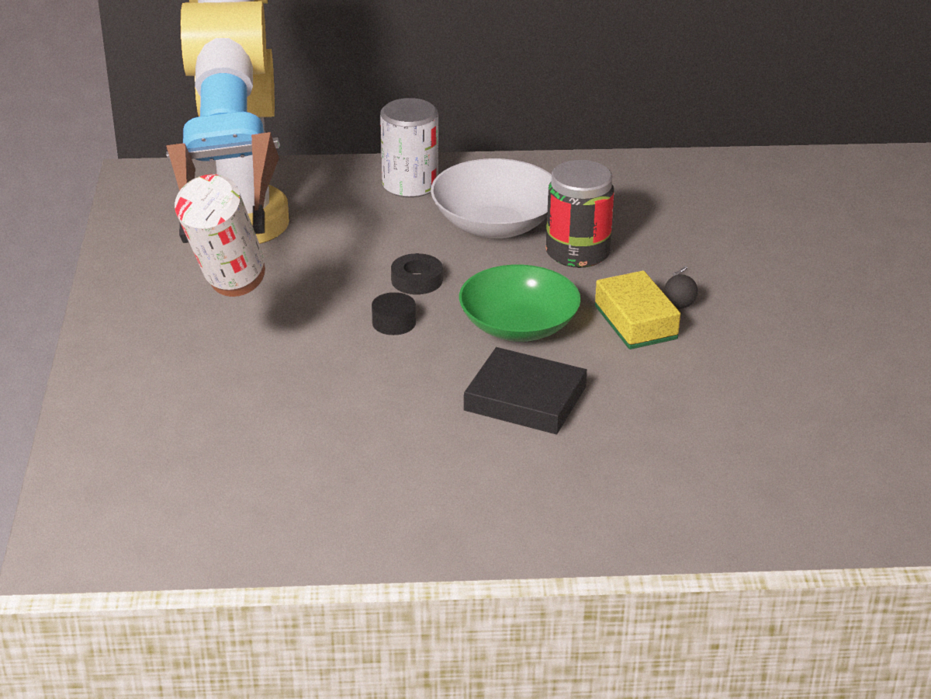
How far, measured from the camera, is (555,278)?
198.9cm

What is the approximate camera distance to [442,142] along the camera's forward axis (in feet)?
8.184

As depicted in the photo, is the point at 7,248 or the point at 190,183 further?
the point at 7,248

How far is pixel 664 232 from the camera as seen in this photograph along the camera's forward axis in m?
2.138

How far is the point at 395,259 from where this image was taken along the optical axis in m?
2.045

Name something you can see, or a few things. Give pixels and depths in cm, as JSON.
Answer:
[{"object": "bowl", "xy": [493, 196], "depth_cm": 219.0}, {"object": "box", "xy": [525, 390], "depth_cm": 182.1}]

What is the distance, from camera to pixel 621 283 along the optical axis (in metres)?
1.972

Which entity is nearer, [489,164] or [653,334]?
[653,334]

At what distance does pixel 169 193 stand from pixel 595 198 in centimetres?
57.4

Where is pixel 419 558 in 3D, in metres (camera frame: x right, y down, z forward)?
(-0.045, 0.202, 1.640)

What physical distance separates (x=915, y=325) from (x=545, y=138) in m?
0.722

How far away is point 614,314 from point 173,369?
504 mm

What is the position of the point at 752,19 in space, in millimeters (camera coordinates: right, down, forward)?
(407, -468, 2407)

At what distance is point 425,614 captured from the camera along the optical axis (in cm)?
130.7

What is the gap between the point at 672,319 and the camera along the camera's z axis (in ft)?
6.315

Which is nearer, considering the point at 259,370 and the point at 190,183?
the point at 190,183

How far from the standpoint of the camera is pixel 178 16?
7.738 ft

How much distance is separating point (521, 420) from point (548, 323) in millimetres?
192
